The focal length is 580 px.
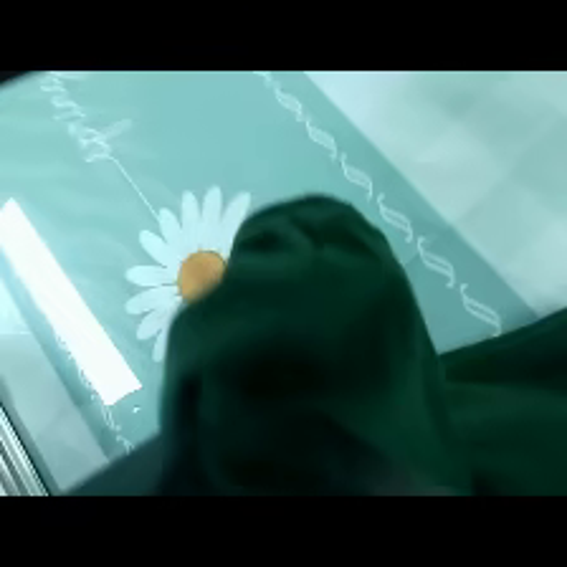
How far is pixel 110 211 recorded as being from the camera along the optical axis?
1.410 feet

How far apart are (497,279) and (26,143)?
1.228ft

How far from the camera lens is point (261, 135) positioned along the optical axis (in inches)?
14.84

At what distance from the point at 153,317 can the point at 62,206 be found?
12.3 cm

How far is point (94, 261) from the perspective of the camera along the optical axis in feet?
1.42

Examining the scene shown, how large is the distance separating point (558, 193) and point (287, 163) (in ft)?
0.51

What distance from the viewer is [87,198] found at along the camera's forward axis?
44.0 cm

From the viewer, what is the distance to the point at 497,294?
309mm

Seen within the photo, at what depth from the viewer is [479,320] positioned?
1.022 feet

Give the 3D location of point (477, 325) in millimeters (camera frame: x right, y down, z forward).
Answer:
(124, 6, 312)

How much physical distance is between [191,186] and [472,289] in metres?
0.20

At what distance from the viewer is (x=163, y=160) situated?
41.0 centimetres

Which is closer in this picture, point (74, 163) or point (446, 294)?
point (446, 294)

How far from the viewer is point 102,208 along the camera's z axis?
0.43 meters

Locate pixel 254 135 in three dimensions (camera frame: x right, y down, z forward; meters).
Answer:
(0.005, -0.117, 0.379)

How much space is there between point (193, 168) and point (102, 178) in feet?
0.26

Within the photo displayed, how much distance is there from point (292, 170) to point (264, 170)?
1.9 cm

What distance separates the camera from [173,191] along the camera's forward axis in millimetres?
406

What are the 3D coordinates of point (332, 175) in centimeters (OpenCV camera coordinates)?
(5.3, -8.5, 35.3)
